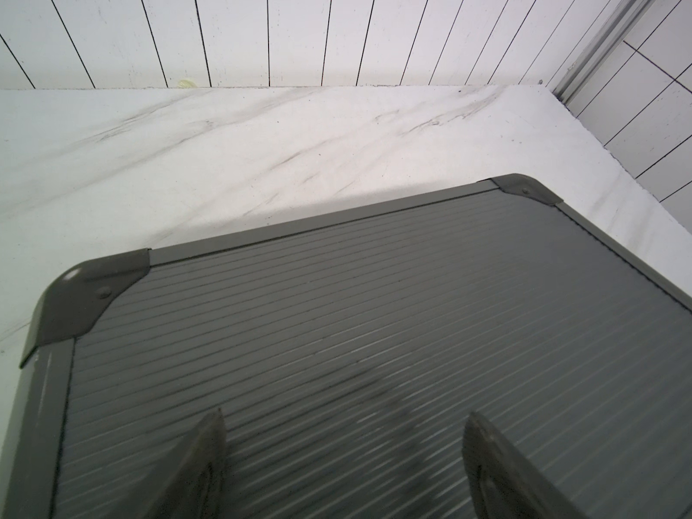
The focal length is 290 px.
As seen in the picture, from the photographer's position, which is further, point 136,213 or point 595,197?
point 595,197

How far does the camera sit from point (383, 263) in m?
0.16

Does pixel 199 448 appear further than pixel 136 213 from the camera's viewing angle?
No

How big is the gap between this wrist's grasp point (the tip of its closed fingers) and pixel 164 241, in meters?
0.23

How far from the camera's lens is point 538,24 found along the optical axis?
490 millimetres

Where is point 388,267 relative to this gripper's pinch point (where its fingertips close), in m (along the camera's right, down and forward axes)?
(0.028, -0.047, 0.066)

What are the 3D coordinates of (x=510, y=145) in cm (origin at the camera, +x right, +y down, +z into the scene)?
(24.4, -15.9, 44.8)

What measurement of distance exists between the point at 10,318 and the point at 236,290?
19.7cm

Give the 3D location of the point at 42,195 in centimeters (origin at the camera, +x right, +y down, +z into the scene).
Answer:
(-27.2, -5.4, 24.6)

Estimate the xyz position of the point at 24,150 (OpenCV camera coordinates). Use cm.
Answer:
(-30.9, -9.8, 26.3)

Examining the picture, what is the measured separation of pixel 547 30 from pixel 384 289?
0.61 m

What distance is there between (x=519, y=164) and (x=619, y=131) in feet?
0.97

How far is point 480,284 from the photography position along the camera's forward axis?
0.16 m

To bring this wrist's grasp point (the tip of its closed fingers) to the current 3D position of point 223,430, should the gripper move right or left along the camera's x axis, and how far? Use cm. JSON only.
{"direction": "left", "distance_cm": 3.6}

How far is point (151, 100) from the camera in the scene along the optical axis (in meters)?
0.33

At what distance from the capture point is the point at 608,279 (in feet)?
0.62

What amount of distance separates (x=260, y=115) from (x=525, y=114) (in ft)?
1.45

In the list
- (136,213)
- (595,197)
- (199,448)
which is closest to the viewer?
(199,448)

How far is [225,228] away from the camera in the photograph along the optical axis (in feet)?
0.89

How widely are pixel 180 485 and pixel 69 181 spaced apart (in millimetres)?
314

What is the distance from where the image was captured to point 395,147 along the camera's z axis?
1.263 ft

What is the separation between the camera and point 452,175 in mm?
380

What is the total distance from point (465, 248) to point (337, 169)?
0.20 metres

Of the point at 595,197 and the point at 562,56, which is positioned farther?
the point at 562,56

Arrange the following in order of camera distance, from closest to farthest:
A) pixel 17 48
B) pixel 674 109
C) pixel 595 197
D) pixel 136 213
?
pixel 136 213 < pixel 17 48 < pixel 595 197 < pixel 674 109

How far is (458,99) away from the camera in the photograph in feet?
1.58

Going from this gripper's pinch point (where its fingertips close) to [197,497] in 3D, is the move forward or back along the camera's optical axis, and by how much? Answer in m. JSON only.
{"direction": "back", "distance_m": 0.017}
